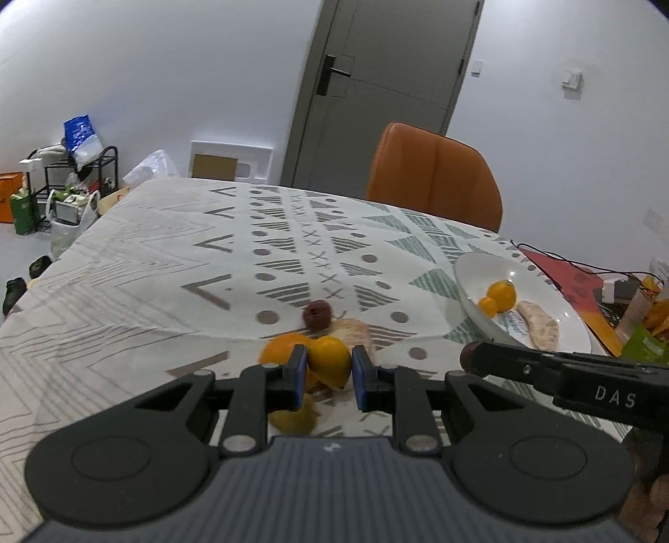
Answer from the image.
Which is the far one, point (574,306) or point (523,274)?
Point (574,306)

Depth-wise, point (175,178) or point (172,36): which comes first?
Point (175,178)

I'd like the distance from the camera to point (151,77).
About 1.184 metres

